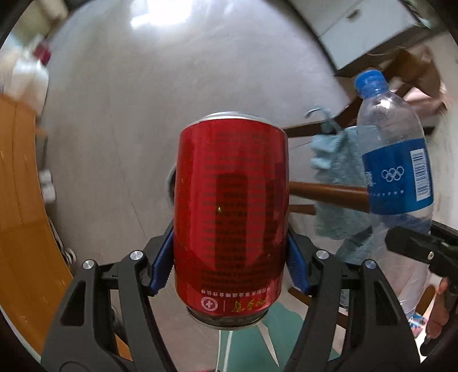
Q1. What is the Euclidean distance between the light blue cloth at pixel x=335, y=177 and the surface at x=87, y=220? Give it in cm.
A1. 107

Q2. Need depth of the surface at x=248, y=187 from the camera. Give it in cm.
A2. 8

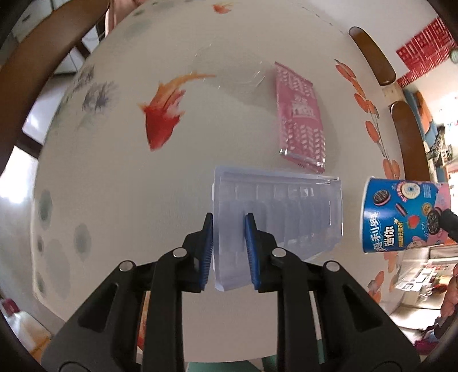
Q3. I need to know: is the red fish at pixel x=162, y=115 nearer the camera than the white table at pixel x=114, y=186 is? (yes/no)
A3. No.

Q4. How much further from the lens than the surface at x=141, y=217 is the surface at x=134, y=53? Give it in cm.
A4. 3

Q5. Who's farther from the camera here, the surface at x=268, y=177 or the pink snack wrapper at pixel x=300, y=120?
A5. pink snack wrapper at pixel x=300, y=120

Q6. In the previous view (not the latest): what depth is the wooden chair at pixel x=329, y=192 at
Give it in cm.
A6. 44

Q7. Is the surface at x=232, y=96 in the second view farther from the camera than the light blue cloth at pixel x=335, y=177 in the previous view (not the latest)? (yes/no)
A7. No.

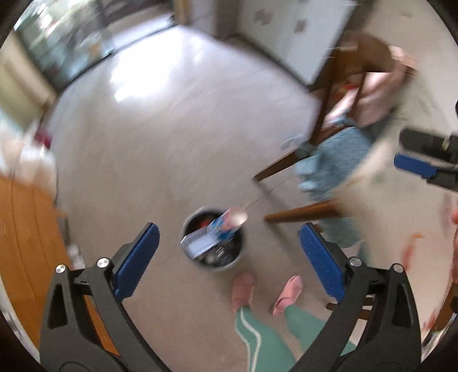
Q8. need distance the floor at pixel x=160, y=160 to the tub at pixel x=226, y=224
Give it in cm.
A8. 59

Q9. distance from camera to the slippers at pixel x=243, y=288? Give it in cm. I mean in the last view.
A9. 74

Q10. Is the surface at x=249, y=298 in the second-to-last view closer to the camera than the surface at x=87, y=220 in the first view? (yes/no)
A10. Yes.

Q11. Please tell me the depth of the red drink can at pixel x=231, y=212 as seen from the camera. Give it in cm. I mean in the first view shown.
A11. 8

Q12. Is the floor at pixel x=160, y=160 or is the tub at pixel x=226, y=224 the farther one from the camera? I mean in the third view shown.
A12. floor

